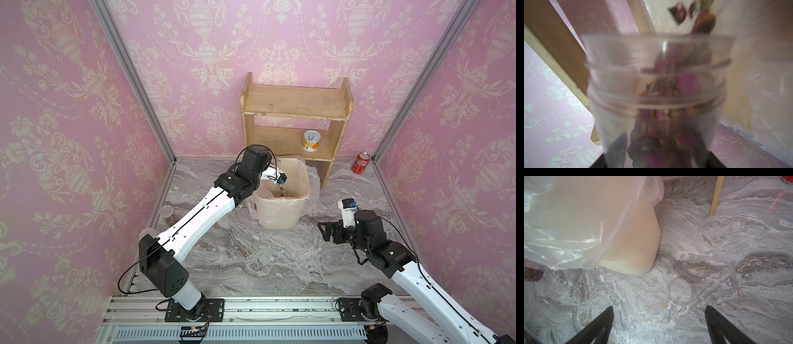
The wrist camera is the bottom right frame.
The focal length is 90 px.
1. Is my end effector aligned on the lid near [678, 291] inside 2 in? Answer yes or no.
no
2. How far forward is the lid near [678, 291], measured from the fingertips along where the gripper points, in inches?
It's 4.9 in.
